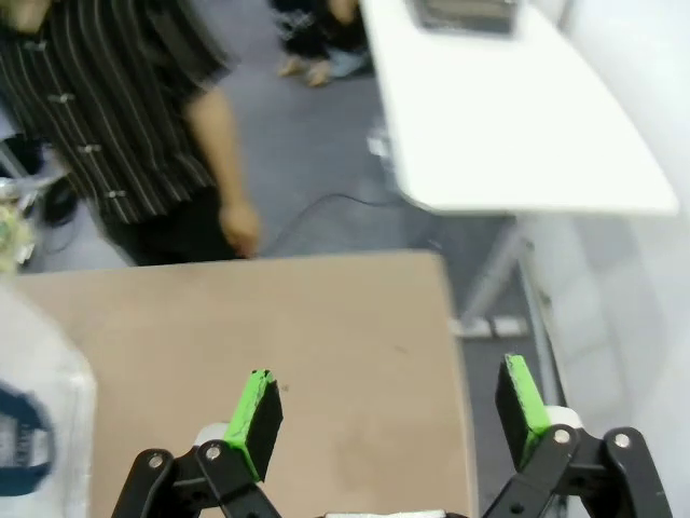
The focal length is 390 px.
How far does the camera sit from pixel (263, 87), in millimetres?
2053 millimetres.
the depth at pixel (479, 144), in millimetres?
644 millimetres.
Tell me the distance from the camera to pixel (480, 458). Give it in millimetres.
1125 millimetres.
Determine whether pixel (321, 300) or pixel (459, 145) is closer to the camera.
Pixel (321, 300).
